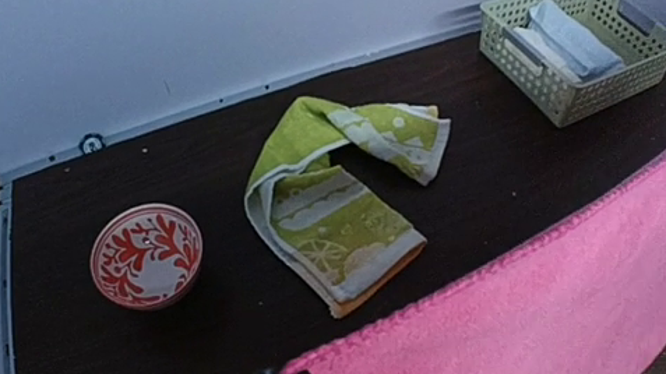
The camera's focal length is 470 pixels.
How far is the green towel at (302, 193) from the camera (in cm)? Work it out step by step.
Actual span ≈ 17.1 cm
Edge pixels: (248, 181), (401, 215)
Span in the image = sqrt((401 - 248)^2 + (215 - 181)^2) = 157 px
Distance from the camera = focal length * actual span / span in the image = 470 * 17.1 / 157 = 51.2 cm
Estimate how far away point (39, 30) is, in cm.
51.1
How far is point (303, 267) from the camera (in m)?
0.453
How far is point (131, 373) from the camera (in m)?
0.402
